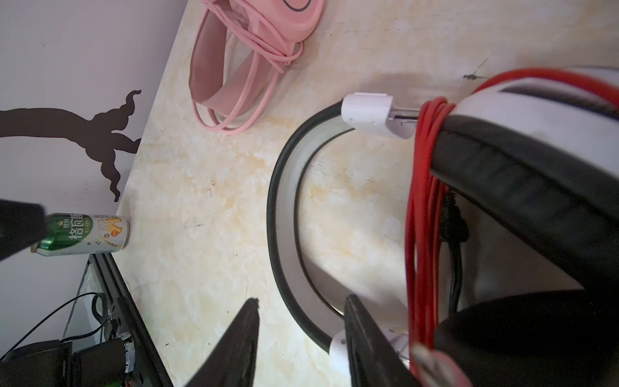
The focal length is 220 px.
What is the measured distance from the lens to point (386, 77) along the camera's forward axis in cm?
19.2

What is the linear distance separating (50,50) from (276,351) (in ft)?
1.94

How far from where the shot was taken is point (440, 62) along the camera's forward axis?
0.17 meters

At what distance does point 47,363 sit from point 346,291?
1.162 ft

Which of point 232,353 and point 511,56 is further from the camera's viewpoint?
point 511,56

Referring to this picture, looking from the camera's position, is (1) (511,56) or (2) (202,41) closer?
(1) (511,56)

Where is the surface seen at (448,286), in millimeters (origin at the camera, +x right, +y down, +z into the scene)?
(99, 64, 144)

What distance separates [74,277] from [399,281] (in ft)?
2.38

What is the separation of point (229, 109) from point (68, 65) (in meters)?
0.41

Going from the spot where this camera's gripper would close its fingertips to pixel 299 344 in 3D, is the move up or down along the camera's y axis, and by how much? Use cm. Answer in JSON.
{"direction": "down", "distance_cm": 8.6}

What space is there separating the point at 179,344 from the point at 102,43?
21.04 inches

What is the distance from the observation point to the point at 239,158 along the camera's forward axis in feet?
0.92

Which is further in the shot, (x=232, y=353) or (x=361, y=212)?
(x=361, y=212)

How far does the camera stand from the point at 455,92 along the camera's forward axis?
0.528ft

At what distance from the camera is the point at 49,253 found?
1.121 ft

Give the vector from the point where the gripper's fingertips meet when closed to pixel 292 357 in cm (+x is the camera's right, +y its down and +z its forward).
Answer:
(-0.6, 9.8, 10.3)

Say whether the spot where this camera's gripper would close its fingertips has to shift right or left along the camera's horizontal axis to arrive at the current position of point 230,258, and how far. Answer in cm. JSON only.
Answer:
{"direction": "left", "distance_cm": 8.2}

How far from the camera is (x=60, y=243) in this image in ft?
1.13

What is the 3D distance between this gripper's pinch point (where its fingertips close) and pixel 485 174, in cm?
8.6

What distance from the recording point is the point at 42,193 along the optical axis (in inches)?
17.11

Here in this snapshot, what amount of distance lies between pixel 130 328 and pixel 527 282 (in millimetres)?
479

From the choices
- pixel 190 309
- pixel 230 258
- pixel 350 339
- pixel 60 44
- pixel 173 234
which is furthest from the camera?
pixel 60 44

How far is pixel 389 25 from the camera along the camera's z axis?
198 millimetres

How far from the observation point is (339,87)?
21.6 cm

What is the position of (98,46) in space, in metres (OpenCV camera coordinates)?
(-0.398, -0.252, 0.427)

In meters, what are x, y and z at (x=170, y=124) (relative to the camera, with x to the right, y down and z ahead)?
(-0.240, -0.101, 0.402)

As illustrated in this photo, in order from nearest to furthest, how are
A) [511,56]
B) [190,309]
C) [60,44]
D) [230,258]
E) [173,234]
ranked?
[511,56] < [230,258] < [190,309] < [173,234] < [60,44]
